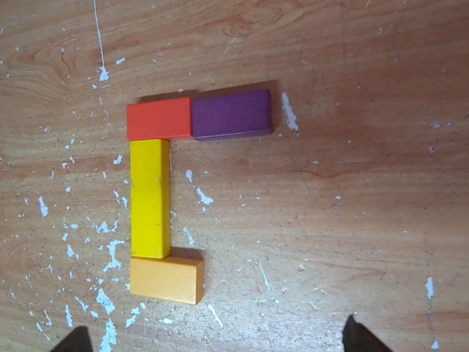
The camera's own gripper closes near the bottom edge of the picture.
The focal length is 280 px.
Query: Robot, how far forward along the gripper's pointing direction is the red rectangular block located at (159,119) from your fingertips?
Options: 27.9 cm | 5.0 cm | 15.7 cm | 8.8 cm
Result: 15.7 cm
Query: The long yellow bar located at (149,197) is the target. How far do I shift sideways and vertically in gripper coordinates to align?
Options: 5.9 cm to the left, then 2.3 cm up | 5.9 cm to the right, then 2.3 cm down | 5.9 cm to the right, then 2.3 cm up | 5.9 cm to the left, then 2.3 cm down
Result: 5.9 cm to the left, then 2.3 cm down
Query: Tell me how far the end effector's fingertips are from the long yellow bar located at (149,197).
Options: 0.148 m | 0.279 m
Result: 0.148 m
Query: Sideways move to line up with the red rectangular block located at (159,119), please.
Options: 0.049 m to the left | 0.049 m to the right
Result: 0.049 m to the left
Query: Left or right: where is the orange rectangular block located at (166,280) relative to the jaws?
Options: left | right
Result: left
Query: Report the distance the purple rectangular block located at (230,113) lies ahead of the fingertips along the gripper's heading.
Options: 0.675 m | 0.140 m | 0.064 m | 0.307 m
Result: 0.140 m
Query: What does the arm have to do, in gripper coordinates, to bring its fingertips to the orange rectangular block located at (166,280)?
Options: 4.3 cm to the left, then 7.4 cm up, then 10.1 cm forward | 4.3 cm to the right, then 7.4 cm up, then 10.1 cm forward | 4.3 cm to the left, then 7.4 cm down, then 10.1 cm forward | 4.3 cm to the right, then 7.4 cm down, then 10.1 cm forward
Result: 4.3 cm to the left, then 7.4 cm down, then 10.1 cm forward
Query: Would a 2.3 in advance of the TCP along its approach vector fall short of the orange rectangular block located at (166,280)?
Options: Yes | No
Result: Yes
